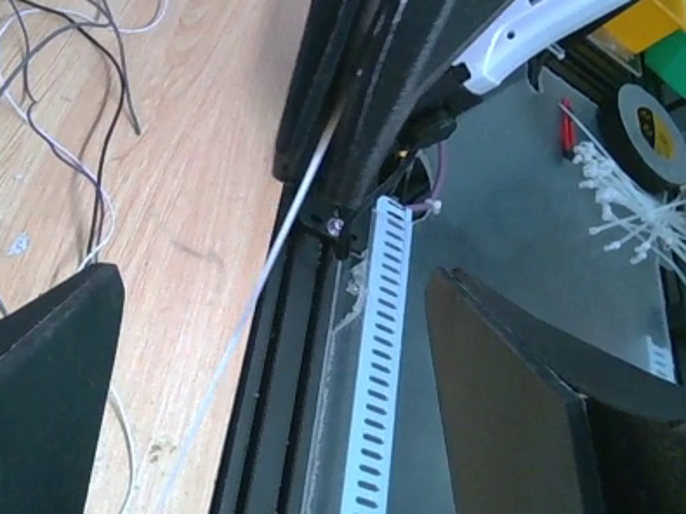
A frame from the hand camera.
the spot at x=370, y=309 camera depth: 22.0 in
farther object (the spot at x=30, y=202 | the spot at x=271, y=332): The spot at x=271, y=332
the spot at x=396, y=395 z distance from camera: 21.5 in
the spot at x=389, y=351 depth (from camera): 21.9 in
